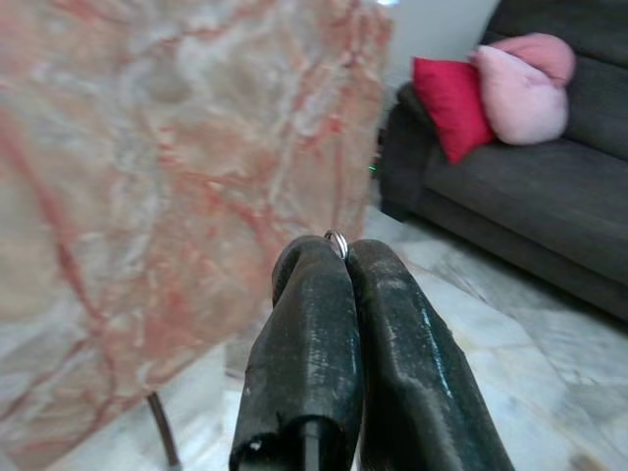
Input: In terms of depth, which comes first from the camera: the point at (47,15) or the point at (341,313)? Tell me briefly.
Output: Going with the point at (341,313).
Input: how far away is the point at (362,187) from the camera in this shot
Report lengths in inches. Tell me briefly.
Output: 39.9 in or so.
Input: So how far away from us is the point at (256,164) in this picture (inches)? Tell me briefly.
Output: About 26.6 in from the camera.
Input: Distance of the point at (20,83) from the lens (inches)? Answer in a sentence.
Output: The point at (20,83) sits about 14.8 in away.
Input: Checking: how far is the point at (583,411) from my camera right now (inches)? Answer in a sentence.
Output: It's 40.7 in away.
